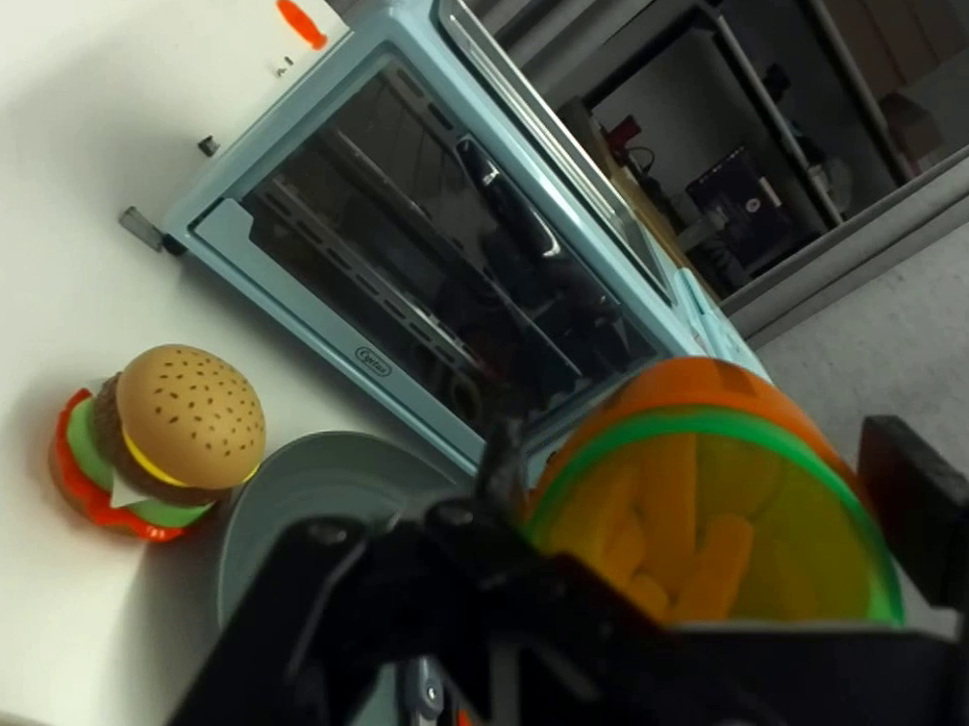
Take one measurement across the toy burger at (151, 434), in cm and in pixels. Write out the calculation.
Actual span ≈ 6.4 cm
Edges: (107, 379), (211, 507)
Apparent span = √((211 − 107)² + (507 − 379)²) = 165 px
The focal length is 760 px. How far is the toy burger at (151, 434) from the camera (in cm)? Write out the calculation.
Depth = focal length × actual span / apparent span = 760 × 6.4 / 165 = 29.5 cm
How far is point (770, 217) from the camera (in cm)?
261.6
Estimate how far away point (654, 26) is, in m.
2.383
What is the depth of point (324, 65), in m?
0.363
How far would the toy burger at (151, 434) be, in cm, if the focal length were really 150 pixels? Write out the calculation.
Depth = focal length × actual span / apparent span = 150 × 6.4 / 165 = 5.8 cm
